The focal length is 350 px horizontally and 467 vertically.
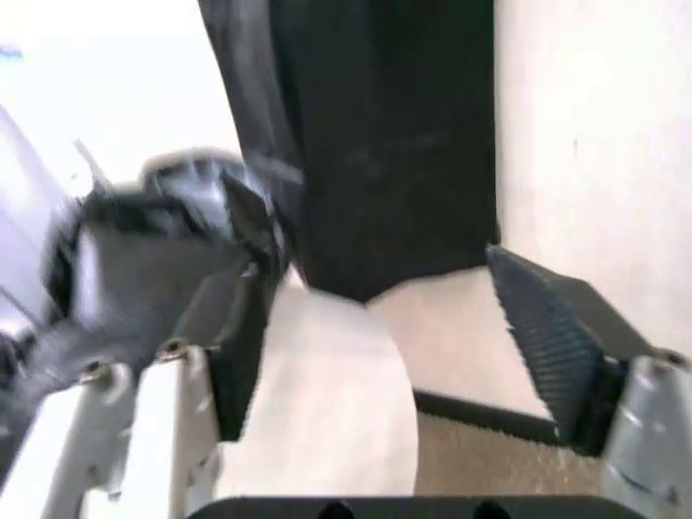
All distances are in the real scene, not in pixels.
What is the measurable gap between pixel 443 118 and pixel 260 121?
0.619 ft

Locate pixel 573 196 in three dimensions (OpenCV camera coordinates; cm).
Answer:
(22.8, -4.9, 34.5)

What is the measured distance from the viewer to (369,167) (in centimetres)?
34.9

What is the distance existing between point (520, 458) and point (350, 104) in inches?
21.51

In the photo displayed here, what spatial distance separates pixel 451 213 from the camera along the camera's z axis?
371 millimetres

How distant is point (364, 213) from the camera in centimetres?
37.2

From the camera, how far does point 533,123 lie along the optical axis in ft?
1.063

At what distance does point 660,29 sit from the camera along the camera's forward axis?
0.253m

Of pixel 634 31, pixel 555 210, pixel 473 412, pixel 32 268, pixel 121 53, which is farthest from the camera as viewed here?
pixel 32 268

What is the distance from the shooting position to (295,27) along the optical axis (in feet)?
0.999

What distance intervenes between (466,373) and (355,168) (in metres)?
0.372

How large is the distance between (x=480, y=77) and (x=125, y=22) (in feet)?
1.448

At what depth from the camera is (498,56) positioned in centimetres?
30.5

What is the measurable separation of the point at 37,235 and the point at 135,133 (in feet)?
2.514

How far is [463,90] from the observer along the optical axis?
30.5cm

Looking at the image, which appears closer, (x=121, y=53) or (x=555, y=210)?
(x=555, y=210)

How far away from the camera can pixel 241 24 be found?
1.082 feet

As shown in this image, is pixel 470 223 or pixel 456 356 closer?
pixel 470 223

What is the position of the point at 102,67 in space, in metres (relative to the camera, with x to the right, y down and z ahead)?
(-0.359, -0.217, 0.517)

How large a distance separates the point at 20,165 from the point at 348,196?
116.5 cm

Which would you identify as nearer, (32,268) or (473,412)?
(473,412)

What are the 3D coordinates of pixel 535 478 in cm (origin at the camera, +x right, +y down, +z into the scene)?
(31.9, 26.9, 57.9)

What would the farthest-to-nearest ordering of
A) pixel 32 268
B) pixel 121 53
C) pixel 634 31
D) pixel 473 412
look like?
pixel 32 268 → pixel 473 412 → pixel 121 53 → pixel 634 31
